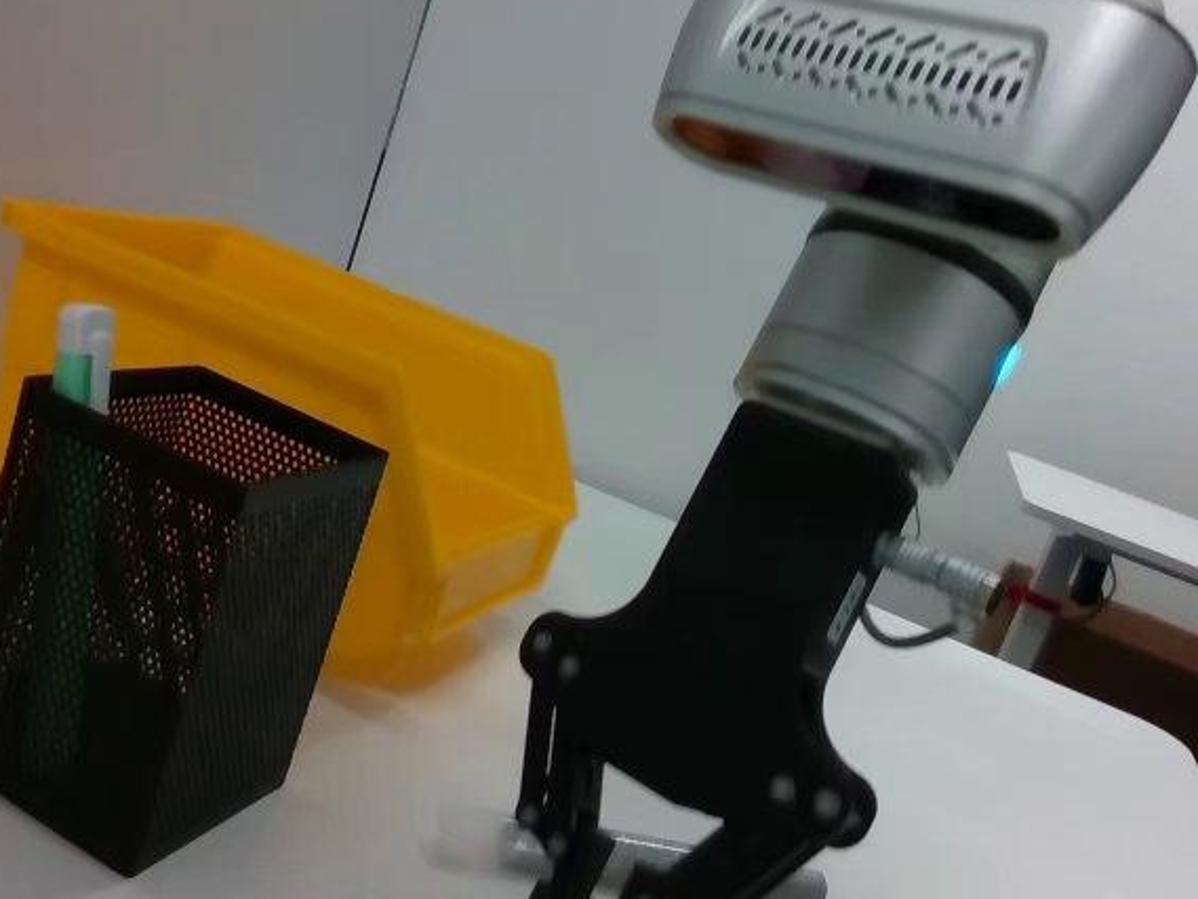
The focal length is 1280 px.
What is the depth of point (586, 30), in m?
0.835
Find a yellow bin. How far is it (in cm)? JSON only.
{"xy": [462, 405], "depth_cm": 56.7}
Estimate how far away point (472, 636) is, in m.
0.553
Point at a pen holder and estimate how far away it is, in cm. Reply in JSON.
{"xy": [175, 535], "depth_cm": 31.5}
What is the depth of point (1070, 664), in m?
2.271
